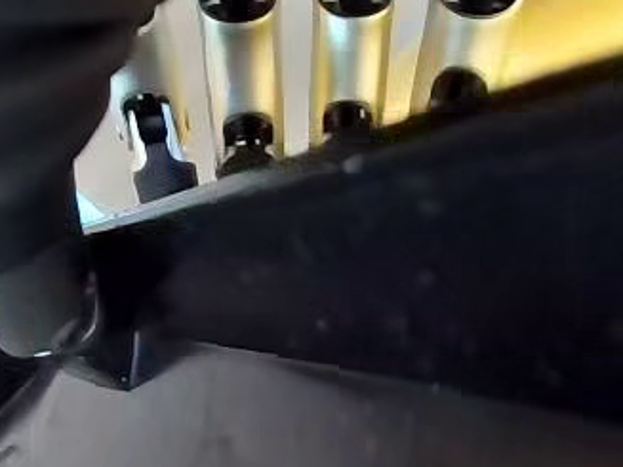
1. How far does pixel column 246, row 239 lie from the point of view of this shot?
7.6cm
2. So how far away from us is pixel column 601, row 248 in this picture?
5.0cm
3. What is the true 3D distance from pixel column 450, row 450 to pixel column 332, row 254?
2.4cm
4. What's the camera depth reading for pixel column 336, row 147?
6.5cm
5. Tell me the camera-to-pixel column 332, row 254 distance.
6.9cm
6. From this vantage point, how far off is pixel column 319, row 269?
7.1cm
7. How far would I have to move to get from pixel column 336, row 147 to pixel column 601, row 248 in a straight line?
2.8cm
